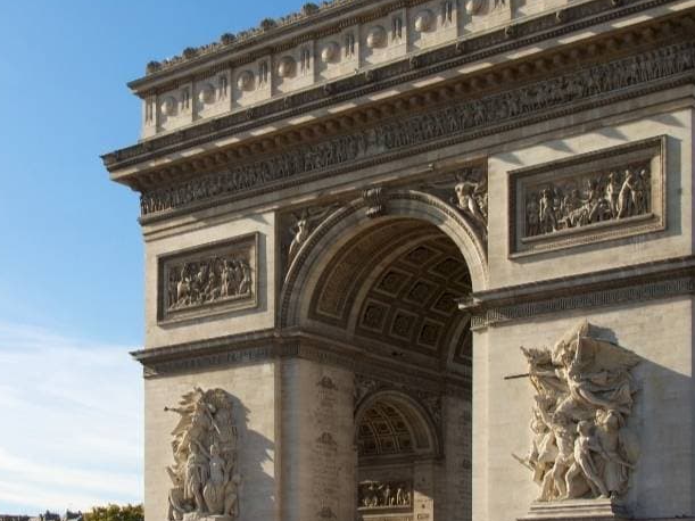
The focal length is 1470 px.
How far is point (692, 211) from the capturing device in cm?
3104

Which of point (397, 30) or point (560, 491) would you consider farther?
point (397, 30)

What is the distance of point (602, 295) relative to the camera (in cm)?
3217

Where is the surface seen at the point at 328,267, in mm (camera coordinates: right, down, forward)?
(-504, 193, 38282)

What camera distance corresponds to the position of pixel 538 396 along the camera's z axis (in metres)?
32.3

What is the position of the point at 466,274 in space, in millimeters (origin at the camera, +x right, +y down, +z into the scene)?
(3414, 407, 42054)

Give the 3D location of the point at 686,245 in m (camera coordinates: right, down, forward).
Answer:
(7.15, -0.32, 31.01)

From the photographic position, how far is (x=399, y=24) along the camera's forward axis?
37.1 m

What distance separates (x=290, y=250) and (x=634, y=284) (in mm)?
10349

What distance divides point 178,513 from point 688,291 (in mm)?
15534

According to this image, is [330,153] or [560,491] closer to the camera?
[560,491]

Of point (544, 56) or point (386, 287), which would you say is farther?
point (386, 287)

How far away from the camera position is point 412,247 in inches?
1537

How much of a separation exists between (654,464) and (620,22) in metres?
9.58

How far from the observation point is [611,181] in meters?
32.6

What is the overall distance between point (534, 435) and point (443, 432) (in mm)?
10364

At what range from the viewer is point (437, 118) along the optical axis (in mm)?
35934

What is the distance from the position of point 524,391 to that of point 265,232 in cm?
948

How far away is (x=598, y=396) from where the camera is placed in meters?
31.5

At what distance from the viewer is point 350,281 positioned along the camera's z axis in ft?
129

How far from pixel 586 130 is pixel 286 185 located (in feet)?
29.9
